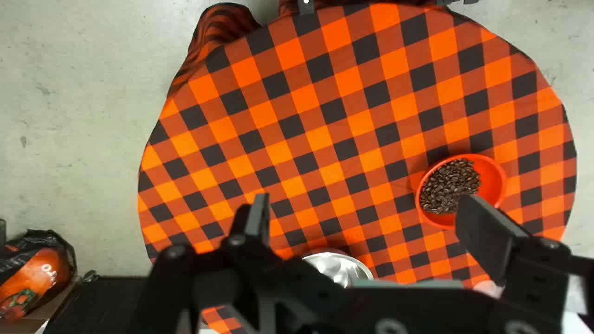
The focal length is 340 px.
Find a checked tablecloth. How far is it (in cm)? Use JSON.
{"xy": [324, 139], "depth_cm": 65.2}
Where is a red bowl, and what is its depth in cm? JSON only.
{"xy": [493, 180], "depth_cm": 66.2}
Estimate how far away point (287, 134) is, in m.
0.65
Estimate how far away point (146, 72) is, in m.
1.28
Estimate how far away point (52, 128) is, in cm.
139.9
